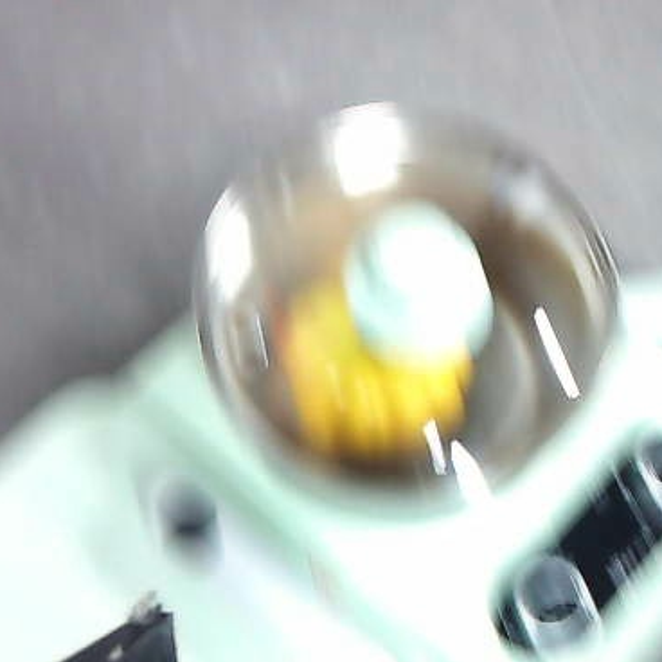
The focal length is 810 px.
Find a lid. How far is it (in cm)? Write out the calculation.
Position in the image: (409, 290)
Endpoints: (345, 288), (485, 276)
Span in the image = sqrt((485 - 345)^2 + (288 - 276)^2) = 141 px
Real span ≈ 4.9 cm
Depth = focal length * real span / span in the image = 810 * 4.9 / 141 = 28.1 cm
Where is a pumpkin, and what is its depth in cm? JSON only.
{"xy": [362, 387], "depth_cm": 30.4}
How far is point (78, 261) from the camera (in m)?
0.451
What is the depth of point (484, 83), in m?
0.498
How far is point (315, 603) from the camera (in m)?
0.295
